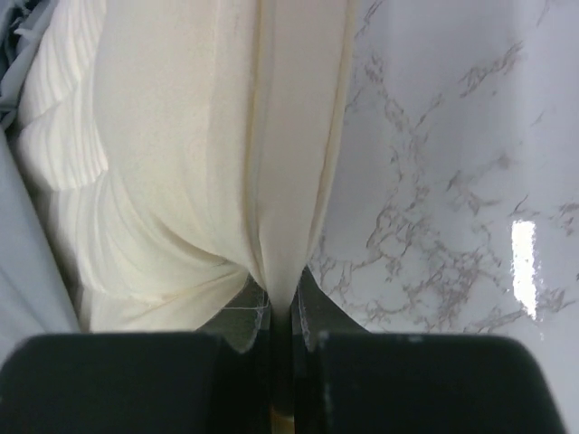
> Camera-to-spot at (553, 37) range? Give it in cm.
The photo places the spot at (553, 37) at a depth of 19.2 centimetres.
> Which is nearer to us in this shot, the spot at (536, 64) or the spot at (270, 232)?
Of the two, the spot at (536, 64) and the spot at (270, 232), the one nearest the camera is the spot at (270, 232).
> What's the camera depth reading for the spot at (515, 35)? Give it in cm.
The z-distance from the camera to the spot at (515, 35) is 20.0 centimetres.
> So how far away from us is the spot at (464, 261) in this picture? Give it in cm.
Measured from the camera, the spot at (464, 261) is 21.9 centimetres away.
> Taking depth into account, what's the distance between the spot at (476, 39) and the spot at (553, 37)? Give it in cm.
Measured in 3D, the distance from the spot at (476, 39) to the spot at (553, 37) is 3.8 centimetres.
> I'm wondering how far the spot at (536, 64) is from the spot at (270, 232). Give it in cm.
distance from the spot at (270, 232) to the spot at (536, 64) is roughly 19.4 centimetres
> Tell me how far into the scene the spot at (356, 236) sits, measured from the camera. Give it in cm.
Measured from the camera, the spot at (356, 236) is 25.2 centimetres away.
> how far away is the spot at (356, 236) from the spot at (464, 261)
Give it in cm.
Straight-line distance, the spot at (464, 261) to the spot at (356, 236): 7.1 centimetres.
